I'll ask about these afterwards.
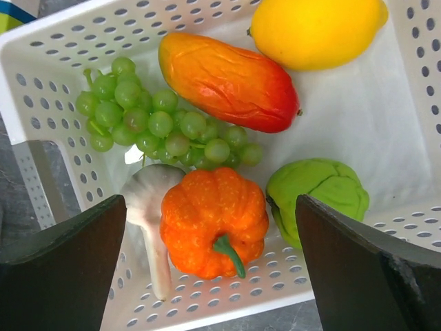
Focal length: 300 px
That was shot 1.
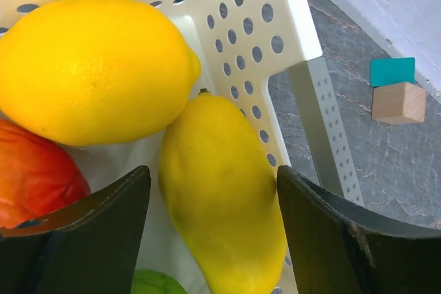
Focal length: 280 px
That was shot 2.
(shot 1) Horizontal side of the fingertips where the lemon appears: right
